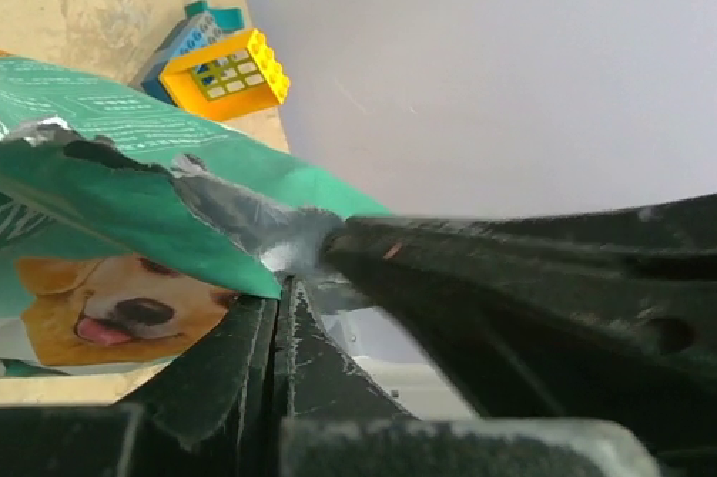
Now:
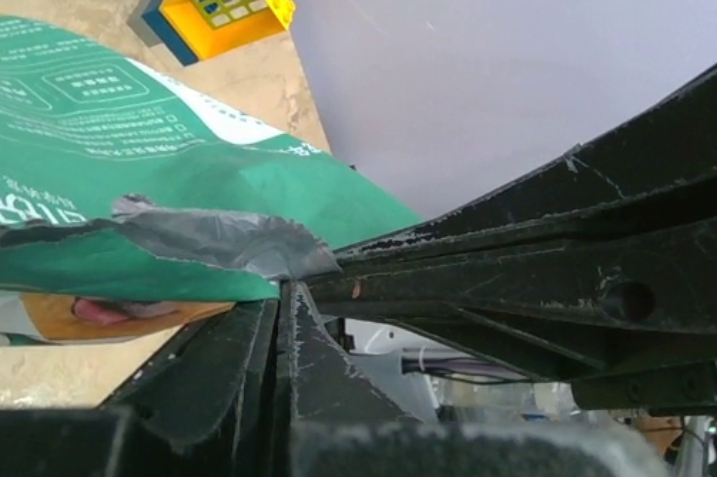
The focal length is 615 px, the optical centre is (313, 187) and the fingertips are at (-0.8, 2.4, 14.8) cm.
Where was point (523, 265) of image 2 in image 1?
[566, 279]
